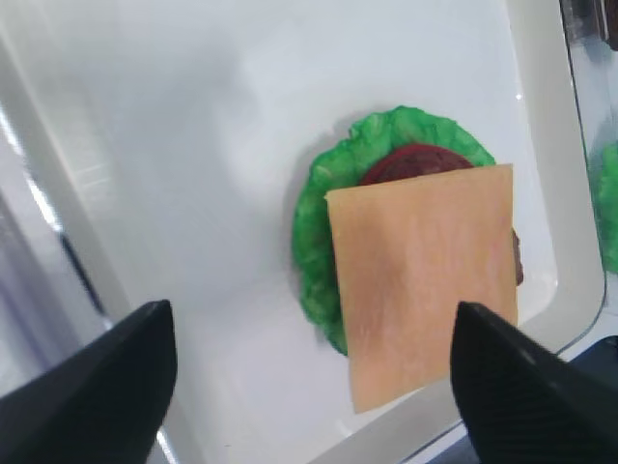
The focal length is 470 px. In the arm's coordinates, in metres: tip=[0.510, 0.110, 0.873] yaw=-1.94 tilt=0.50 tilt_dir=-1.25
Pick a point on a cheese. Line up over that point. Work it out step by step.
Cheese: pixel (426, 279)
Spot straight below the gripper: (229, 263)
Offset right in the picture: about 0.065 m
Offset up in the picture: about -0.003 m
Picture right, in the arm's axes = (cos(yaw), sin(yaw)) = (cos(-1.94), sin(-1.94)) = (-0.361, -0.933)
Picture up, in the arm's axes = (-sin(yaw), cos(yaw)) = (0.933, -0.361)
Move = offset right * picture right + offset up * picture up = 0.065 * (-0.361, -0.933) + (-0.003) * (0.933, -0.361) = (-0.026, -0.060) m
New position = tip + move = (0.510, 0.110) + (-0.026, -0.060) = (0.484, 0.050) m
Length of the move = sqrt((-0.026)^2 + (-0.060)^2) = 0.065 m
Lined up before the move (within 0.02 m)? 0.065 >= 0.02, so no
